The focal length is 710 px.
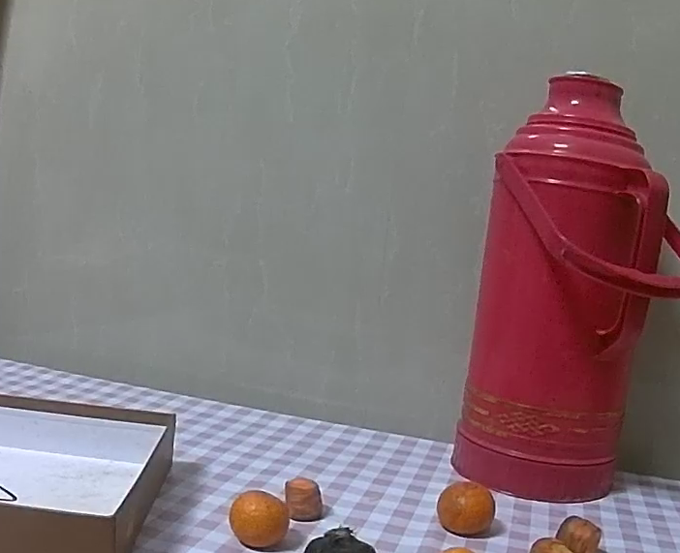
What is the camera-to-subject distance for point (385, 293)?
30.63 inches

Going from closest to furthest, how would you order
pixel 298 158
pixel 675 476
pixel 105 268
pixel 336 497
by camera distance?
pixel 336 497
pixel 675 476
pixel 298 158
pixel 105 268

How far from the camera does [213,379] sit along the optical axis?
0.838 m

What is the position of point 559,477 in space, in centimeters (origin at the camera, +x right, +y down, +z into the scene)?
(18.7, 16.8, 57.7)

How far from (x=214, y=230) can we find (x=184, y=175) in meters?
0.079

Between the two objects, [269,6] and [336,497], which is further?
[269,6]

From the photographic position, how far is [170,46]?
84.9 centimetres

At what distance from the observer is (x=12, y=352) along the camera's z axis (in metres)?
0.930

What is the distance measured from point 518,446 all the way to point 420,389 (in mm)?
193

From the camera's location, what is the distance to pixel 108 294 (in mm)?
879

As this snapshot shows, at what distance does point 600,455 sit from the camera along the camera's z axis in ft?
1.933

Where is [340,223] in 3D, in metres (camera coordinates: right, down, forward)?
(0.000, -0.059, 0.790)

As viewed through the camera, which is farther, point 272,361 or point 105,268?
point 105,268

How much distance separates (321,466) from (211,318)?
28.2cm

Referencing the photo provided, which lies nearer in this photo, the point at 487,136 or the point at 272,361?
the point at 487,136

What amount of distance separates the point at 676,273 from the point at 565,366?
0.620ft

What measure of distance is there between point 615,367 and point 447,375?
0.217m

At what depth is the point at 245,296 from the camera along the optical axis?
824mm

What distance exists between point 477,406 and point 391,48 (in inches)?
15.77

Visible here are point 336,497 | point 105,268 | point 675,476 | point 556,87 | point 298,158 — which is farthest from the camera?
point 105,268

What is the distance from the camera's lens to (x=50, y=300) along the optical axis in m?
0.907

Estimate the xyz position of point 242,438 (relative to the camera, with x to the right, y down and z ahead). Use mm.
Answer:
(-94, 153, 675)

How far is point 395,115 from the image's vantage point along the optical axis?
30.35 inches
